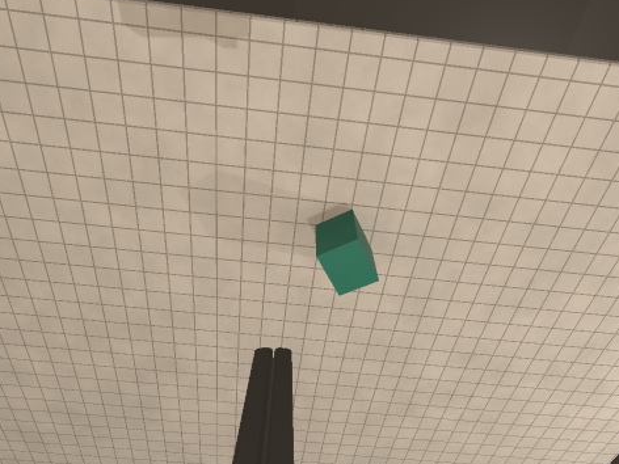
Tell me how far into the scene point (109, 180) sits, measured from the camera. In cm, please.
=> 43.1 cm.
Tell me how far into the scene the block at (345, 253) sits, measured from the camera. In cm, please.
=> 40.3 cm.
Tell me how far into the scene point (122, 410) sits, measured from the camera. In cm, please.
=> 61.5 cm.
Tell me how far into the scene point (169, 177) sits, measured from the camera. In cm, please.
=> 42.9 cm.
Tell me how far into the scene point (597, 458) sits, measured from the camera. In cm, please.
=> 67.8 cm.
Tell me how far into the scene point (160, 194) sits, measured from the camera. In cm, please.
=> 43.9 cm.
